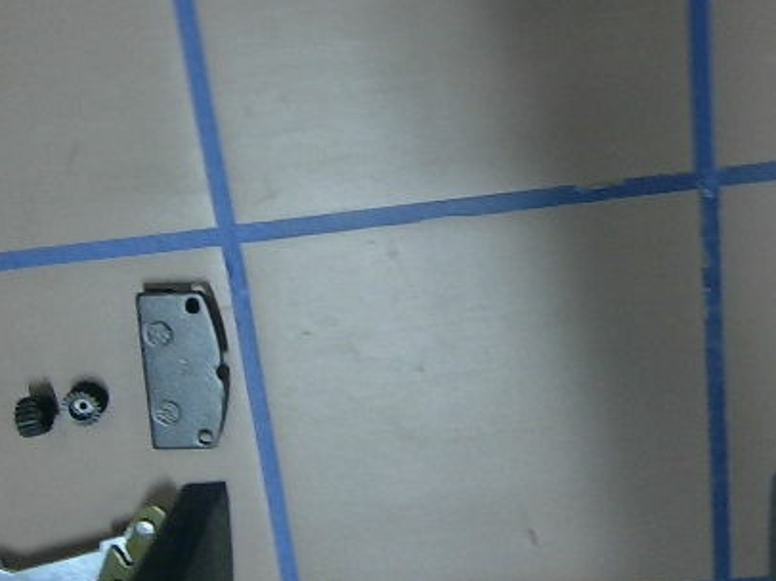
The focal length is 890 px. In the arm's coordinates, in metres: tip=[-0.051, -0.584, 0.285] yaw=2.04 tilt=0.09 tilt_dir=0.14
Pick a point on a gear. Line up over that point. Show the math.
Gear: pixel (86, 400)
Where the gripper would land: (471, 179)
Offset right in the picture ≈ -0.205 m
Offset up in the picture ≈ -0.115 m
Picture right, in the arm's axes = (cos(yaw), sin(yaw)) = (cos(2.04), sin(2.04)) = (-0.452, 0.892)
Picture up, in the arm's axes = (-sin(yaw), cos(yaw)) = (-0.892, -0.452)
Move = offset right × picture right + offset up × picture up = -0.205 × (-0.452, 0.892) + (-0.115) × (-0.892, -0.452) = (0.195, -0.131) m
Goal = tip + move = (-0.051, -0.584) + (0.195, -0.131) = (0.144, -0.715) m
Distance to move = √(0.195² + (-0.131)²) = 0.235 m
Lined up before the move (within 0.02 m)? 0.235 ≥ 0.02, so no
